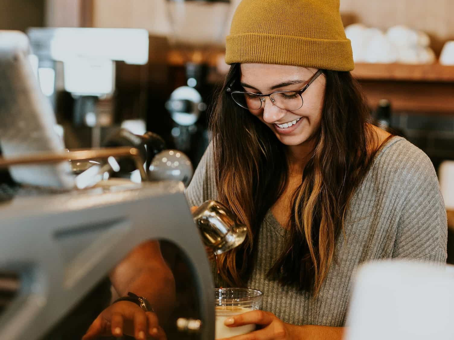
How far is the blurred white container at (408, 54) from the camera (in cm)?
248.8
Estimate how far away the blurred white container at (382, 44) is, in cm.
249.0
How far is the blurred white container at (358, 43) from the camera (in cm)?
250.8
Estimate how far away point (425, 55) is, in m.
2.492
